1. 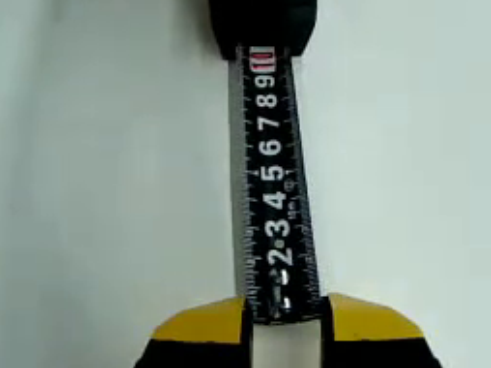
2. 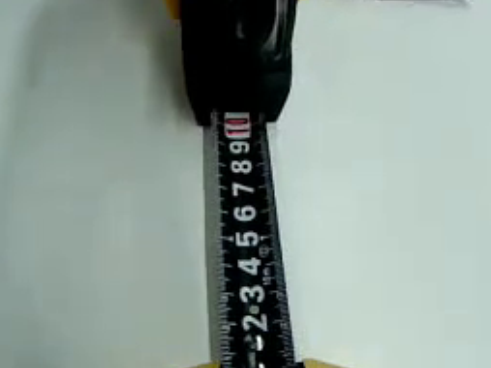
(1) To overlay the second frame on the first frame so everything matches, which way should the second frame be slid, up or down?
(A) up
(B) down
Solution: (A)
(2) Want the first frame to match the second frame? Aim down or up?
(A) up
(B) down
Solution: (A)
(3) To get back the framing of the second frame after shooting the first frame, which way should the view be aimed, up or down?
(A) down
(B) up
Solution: (B)
